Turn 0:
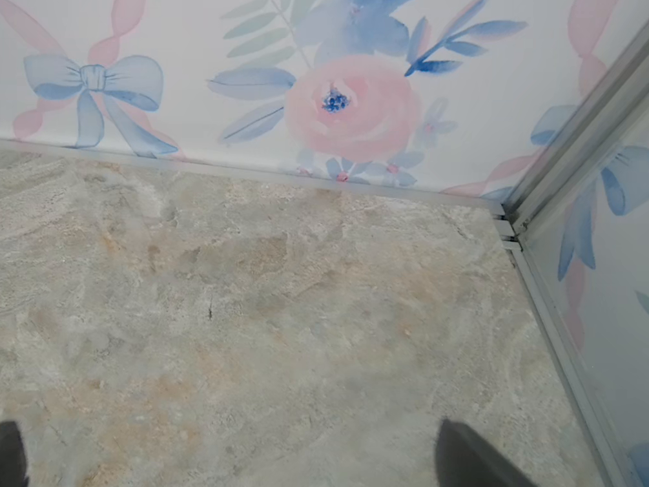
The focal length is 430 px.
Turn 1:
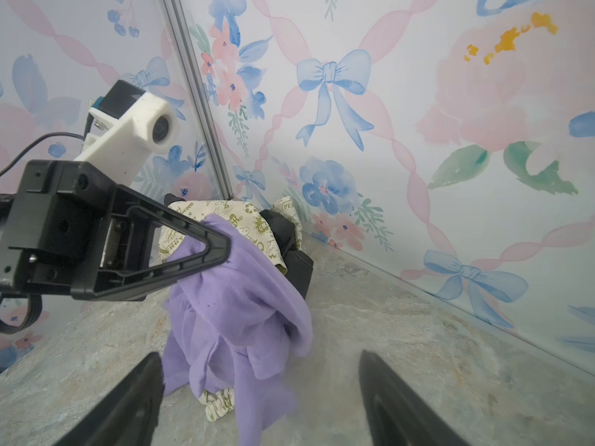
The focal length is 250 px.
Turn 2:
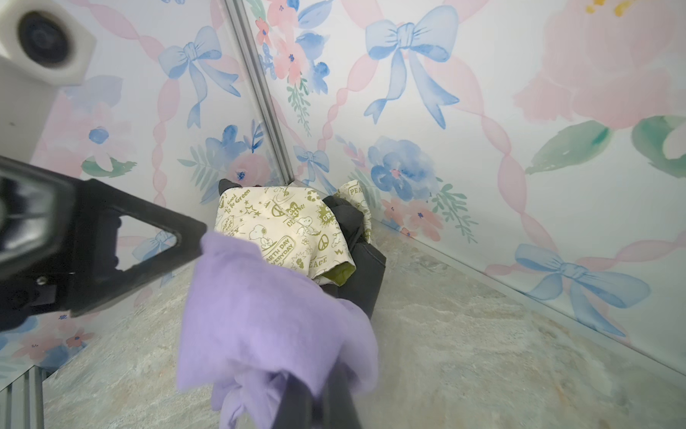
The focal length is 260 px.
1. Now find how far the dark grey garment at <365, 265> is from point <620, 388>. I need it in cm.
Just about 36.3 cm.
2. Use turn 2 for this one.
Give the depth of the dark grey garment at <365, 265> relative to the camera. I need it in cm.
Estimated at 44.3 cm.
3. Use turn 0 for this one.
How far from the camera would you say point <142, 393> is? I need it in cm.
32.1 cm.
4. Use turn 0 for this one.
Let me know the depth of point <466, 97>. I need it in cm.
47.1 cm, roughly.
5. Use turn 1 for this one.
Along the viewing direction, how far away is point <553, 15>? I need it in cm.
29.1 cm.
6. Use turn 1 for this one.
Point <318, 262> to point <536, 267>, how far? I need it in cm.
Looks like 36.4 cm.
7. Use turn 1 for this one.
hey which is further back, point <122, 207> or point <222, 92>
Looks like point <222, 92>.
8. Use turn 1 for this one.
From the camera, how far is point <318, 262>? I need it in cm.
Roughly 62.5 cm.
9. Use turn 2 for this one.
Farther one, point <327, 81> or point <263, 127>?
Looks like point <263, 127>.
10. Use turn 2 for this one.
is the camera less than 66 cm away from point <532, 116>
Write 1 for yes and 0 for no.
1
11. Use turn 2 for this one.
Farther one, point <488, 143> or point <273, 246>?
It's point <273, 246>.
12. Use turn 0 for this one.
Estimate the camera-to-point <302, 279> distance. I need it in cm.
The depth is 42.0 cm.
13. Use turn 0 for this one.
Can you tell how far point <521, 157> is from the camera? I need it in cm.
The depth is 54.3 cm.
